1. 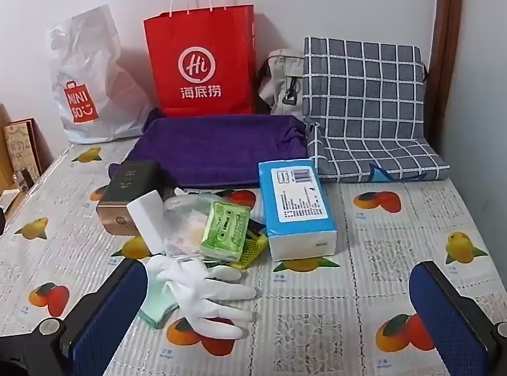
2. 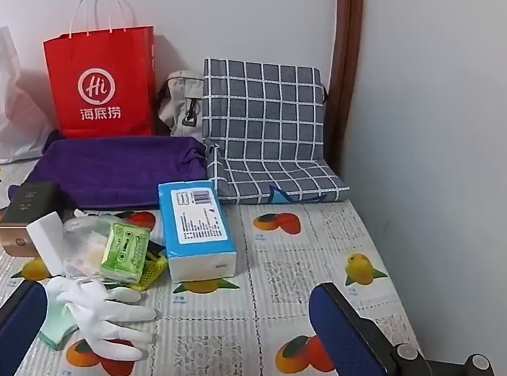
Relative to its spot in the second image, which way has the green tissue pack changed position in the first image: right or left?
right

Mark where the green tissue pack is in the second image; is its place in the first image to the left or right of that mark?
right

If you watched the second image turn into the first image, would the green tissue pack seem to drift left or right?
right

